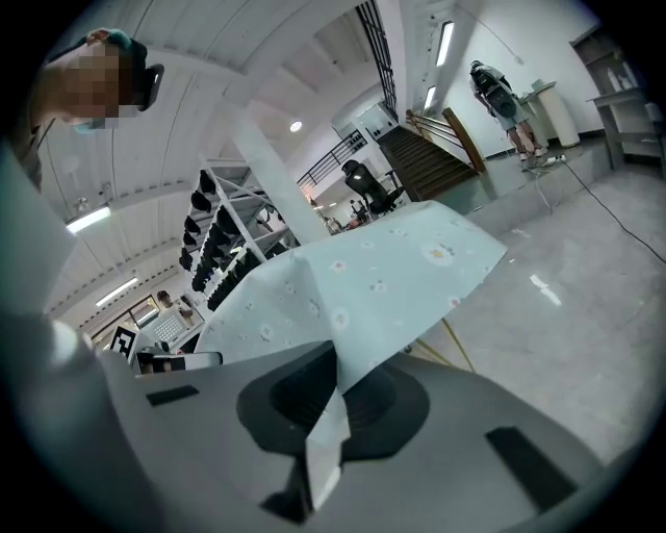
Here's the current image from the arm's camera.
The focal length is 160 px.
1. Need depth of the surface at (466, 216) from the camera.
103.7 centimetres
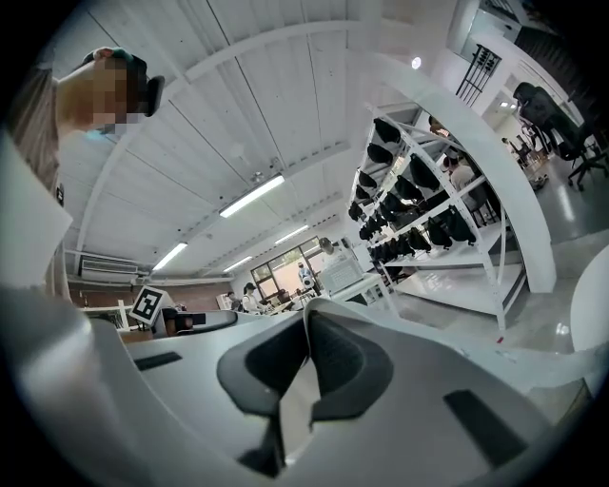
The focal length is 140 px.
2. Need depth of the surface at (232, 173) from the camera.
200.2 centimetres
